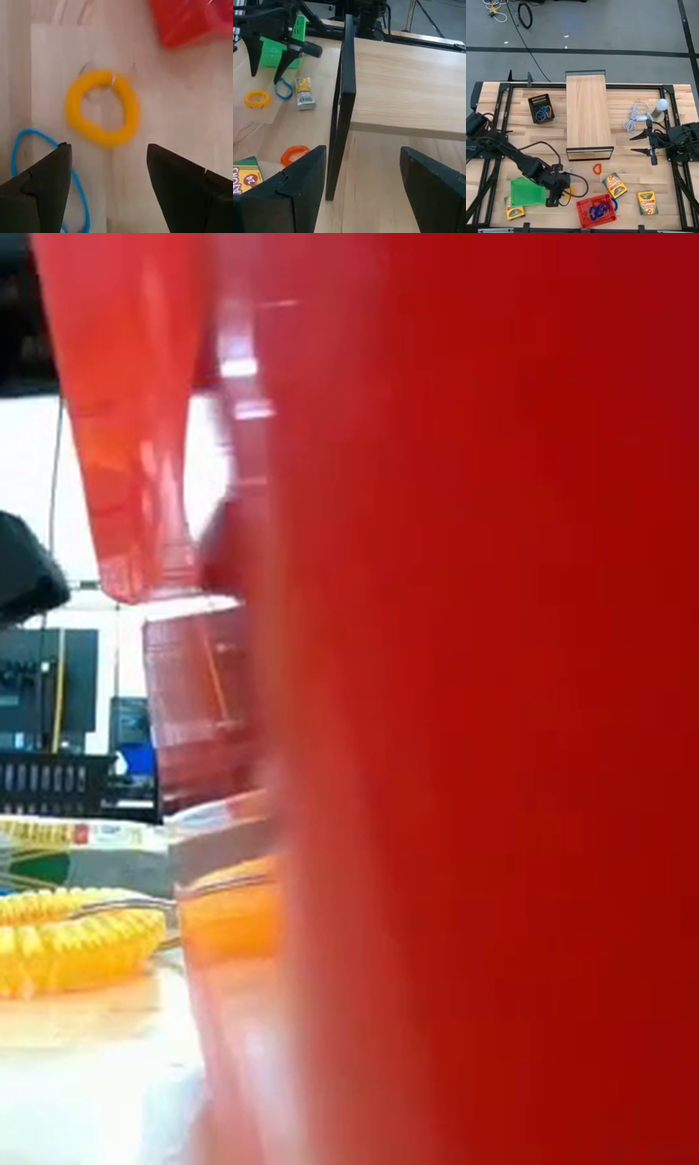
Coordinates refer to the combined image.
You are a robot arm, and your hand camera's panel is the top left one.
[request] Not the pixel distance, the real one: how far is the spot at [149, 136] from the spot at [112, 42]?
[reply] ~7.0 cm
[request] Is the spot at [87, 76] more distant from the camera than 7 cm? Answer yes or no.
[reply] yes
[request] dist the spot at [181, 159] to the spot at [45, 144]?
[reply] ~8.0 cm
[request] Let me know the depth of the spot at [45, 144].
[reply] ~12.6 cm
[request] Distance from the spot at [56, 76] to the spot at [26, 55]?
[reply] ~2.3 cm
